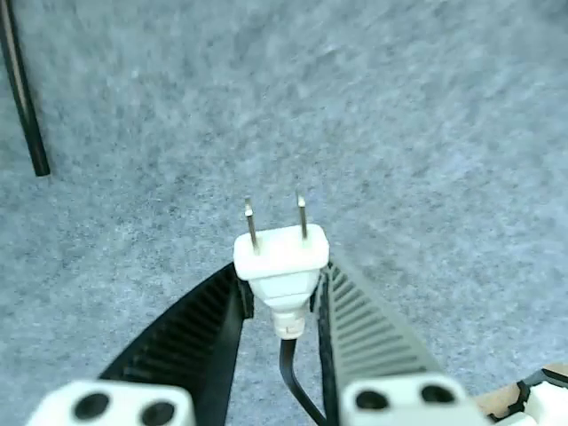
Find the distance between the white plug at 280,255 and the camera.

About 11.3 cm.

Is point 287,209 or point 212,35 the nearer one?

Point 212,35.

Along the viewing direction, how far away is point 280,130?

About 15.6 cm.

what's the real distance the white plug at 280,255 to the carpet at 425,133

About 8.5 cm.

